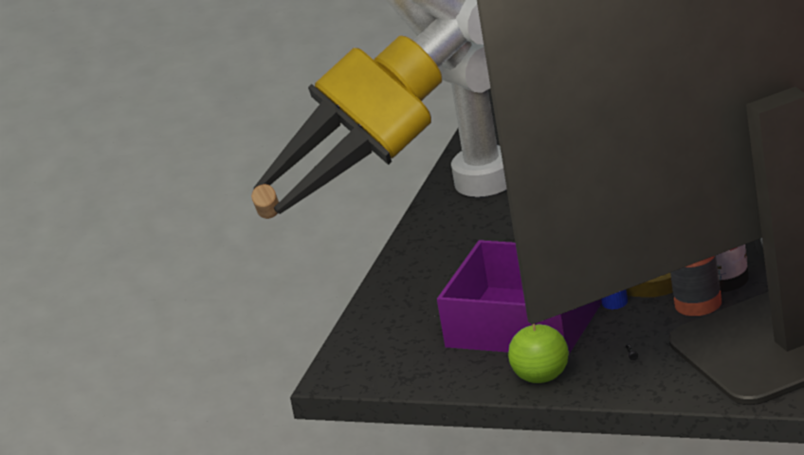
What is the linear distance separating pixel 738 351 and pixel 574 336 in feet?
0.582

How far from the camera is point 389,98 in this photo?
3621 millimetres

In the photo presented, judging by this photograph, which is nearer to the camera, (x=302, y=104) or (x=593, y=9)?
(x=593, y=9)

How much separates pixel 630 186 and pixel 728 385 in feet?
0.780

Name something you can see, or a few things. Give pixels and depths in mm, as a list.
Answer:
- cylinder [264, 201]: 3594 mm

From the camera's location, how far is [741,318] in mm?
3468

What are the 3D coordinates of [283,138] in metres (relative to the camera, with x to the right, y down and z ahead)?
(-0.209, -0.157, 6.042)

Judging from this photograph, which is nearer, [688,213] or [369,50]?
[688,213]

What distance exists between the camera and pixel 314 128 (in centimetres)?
362.6

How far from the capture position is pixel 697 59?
3.248 m

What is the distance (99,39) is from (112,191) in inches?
25.19

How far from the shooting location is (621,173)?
3.263 m

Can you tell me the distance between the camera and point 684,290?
3496 mm

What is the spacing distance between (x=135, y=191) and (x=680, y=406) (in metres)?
2.709

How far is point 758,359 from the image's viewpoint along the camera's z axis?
3395 millimetres

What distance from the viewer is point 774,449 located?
16.199 feet

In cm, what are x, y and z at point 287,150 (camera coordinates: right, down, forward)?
(-12.1, -8.2, 362.2)

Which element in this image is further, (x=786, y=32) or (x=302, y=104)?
(x=302, y=104)
